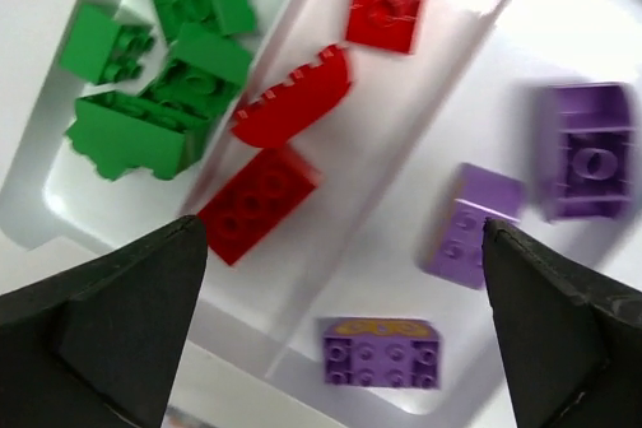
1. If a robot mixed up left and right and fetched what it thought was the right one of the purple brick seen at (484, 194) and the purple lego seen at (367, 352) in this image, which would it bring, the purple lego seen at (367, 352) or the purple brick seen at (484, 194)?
The purple lego.
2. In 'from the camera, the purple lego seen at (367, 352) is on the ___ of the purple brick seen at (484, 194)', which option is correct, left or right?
Left.
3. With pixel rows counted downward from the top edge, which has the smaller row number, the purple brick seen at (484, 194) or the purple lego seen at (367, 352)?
The purple brick.
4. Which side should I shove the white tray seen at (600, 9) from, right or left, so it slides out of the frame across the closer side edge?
Left.
